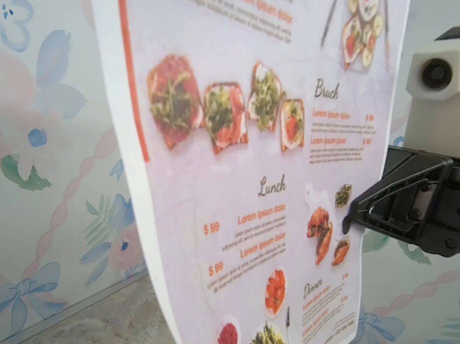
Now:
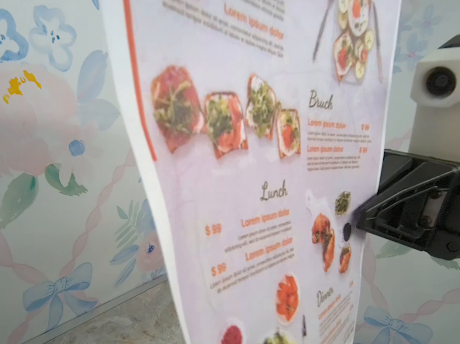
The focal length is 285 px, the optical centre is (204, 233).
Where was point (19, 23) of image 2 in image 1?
out of view
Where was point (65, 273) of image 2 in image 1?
[28, 274]
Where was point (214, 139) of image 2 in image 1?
moved
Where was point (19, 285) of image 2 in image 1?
out of view
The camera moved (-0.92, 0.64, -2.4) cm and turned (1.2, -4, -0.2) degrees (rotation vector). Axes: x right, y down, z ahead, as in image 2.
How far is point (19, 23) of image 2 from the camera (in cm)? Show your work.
In image 1: out of view, so can't triangulate
Depth ≈ 37.4 cm
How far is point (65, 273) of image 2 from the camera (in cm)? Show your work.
In image 1: (28, 274)
Lens distortion: small
With the camera's turn undone = (28, 274) rotated by (-1.2, 4, 0.2) degrees = (54, 278)
Shift in x = 54 - 65 = -11 px
Pixels from centre = 54 - 204 = -150 px
Depth = (focal length * move right - pixels from centre * move ahead) / shift = (285 * (-0.92) - (-150) * (-2.4)) / (-11) = (-262.2 - 360) / (-11) = -622.2 / (-11) = 56.6 cm
